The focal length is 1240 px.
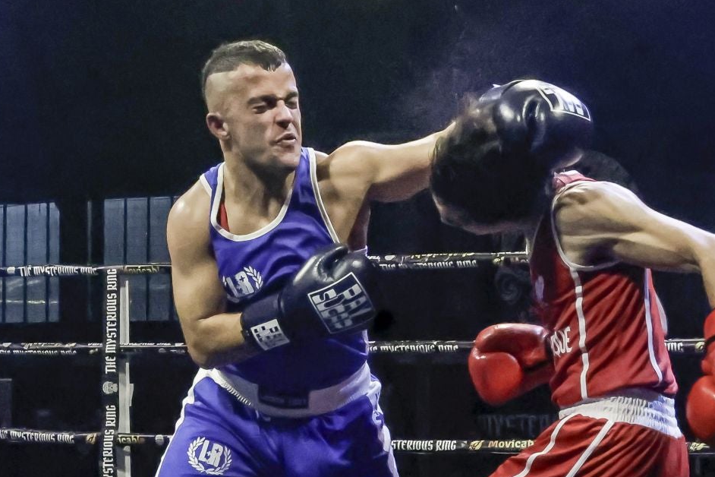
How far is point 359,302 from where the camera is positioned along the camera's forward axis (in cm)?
186

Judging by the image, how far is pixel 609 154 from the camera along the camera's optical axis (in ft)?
25.2

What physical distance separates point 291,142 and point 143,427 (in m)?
6.41

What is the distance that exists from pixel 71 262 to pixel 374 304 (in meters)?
7.16

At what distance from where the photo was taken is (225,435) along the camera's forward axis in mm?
2073

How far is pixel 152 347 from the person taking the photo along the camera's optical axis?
3.27 meters

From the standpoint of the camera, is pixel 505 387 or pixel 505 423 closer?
pixel 505 387

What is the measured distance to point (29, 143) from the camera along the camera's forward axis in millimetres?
8771

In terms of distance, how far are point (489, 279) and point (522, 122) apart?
5824 mm

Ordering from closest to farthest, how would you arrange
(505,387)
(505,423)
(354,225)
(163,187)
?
1. (505,387)
2. (354,225)
3. (505,423)
4. (163,187)

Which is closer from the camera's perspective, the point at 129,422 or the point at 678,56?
the point at 129,422

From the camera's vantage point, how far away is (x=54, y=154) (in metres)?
8.78

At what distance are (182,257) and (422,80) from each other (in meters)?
5.59

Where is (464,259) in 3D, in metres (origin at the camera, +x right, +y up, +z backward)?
(0.26, -0.05, -3.03)

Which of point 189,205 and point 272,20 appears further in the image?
point 272,20

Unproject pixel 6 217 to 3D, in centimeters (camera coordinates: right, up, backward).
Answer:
(-266, 15, -949)

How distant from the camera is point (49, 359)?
8.59 m

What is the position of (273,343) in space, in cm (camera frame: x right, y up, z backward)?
(-13, -16, -190)

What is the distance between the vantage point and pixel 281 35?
7664 millimetres

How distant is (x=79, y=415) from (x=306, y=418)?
7012 millimetres

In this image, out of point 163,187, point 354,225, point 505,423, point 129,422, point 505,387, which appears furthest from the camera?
point 163,187

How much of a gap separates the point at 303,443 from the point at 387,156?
50 centimetres

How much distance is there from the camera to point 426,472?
6.59 m
